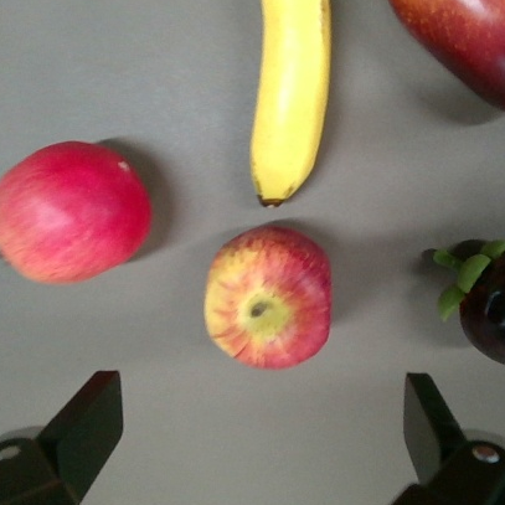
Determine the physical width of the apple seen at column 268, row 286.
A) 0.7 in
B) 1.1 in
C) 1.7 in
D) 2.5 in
D)
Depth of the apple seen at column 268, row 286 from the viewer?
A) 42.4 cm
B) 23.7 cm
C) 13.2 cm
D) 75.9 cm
B)
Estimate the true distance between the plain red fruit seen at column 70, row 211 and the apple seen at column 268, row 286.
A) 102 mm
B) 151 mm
A)
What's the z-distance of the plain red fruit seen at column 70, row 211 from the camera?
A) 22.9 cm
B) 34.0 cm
A)
